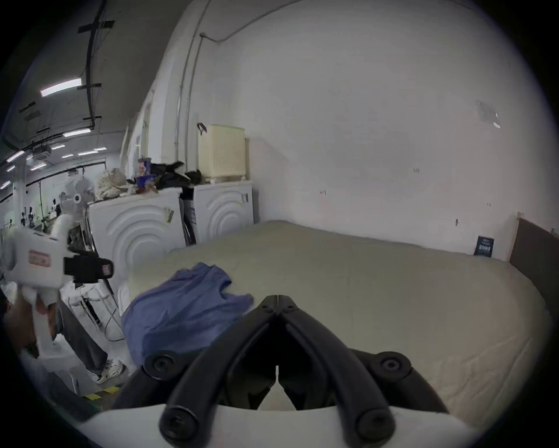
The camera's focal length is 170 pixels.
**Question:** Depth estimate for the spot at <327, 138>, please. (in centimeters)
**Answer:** Looks like 104.3 centimeters.

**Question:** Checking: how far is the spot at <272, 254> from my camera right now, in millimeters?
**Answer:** Roughly 759 millimeters from the viewpoint.

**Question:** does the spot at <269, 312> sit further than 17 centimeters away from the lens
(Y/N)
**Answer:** N

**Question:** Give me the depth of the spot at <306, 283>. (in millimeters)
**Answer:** It's about 534 millimeters away.

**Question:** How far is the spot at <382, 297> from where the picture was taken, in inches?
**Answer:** About 16.8 inches from the camera.

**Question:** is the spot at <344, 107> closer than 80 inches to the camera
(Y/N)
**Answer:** Y

